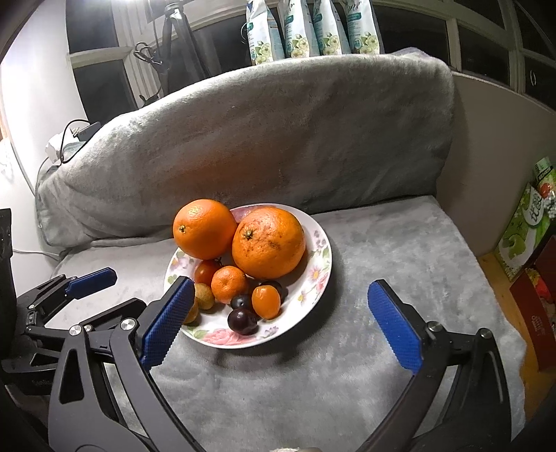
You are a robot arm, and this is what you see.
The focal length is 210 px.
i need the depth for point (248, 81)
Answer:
approximately 0.181 meters
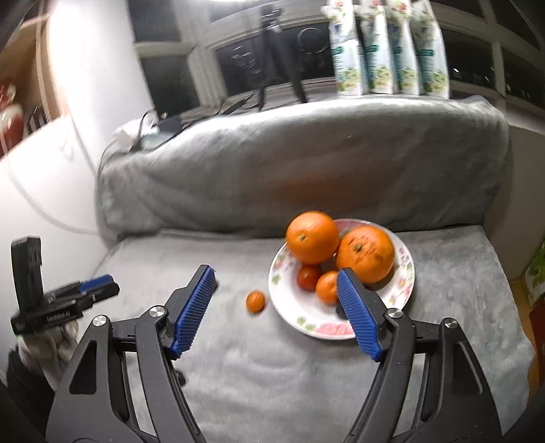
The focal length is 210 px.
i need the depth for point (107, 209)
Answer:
approximately 0.410 meters
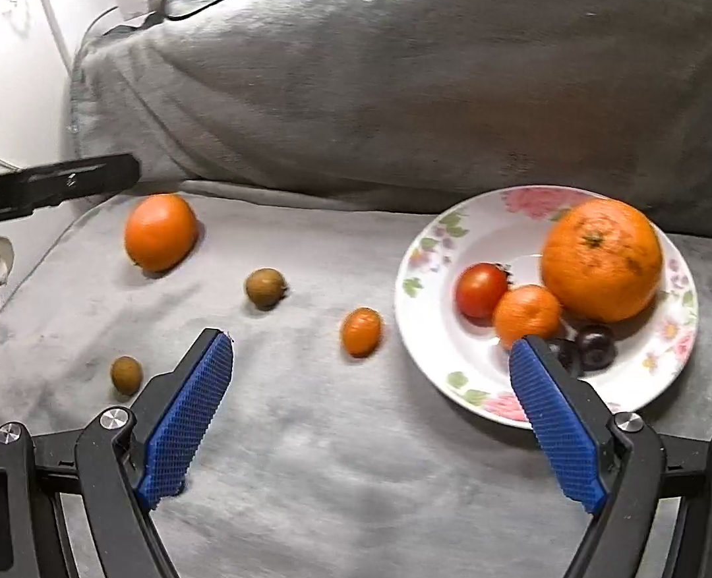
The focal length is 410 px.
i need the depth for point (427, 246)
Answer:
approximately 0.253 meters
